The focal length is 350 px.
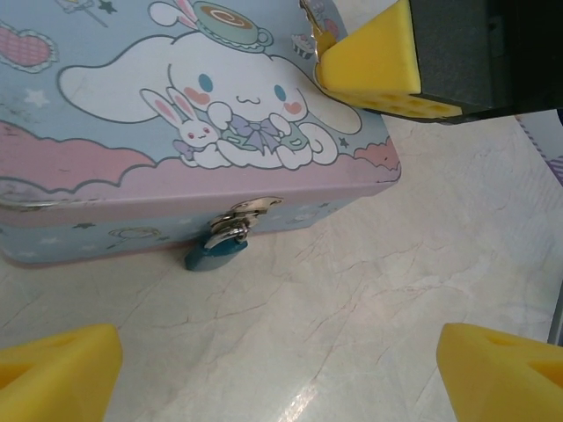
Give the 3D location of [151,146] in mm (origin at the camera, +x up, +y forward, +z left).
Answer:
(21, 108, 39)

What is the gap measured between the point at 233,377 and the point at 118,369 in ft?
0.282

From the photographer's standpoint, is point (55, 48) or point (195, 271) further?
point (195, 271)

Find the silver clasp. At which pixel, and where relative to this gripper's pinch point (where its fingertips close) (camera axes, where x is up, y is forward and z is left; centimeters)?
[240,216], offset (3.3, 4.9, 1.6)

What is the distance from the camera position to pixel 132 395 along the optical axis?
14.3 centimetres

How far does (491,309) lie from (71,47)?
351 mm

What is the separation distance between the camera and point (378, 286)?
243 millimetres

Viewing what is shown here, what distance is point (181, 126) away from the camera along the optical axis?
117 millimetres

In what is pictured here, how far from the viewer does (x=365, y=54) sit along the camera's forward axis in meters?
0.136

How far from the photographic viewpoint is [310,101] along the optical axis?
15.9cm

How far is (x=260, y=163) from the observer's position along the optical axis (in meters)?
0.129

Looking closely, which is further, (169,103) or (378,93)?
(378,93)

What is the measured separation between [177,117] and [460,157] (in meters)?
0.364

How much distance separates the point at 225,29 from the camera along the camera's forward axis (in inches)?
5.76

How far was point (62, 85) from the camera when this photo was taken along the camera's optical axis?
3.94 inches

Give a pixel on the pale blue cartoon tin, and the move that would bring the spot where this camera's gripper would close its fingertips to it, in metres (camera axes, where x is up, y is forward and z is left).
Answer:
[176,105], offset (0.072, 0.026, 0.035)

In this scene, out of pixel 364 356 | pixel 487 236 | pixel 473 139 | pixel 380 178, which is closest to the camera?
pixel 380 178

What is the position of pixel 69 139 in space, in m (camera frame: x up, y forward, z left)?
(0.020, 0.096, 0.058)

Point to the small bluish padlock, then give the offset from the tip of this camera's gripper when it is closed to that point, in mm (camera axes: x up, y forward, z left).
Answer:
[214, 254], offset (16, 67, 30)

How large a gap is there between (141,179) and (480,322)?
0.989 ft
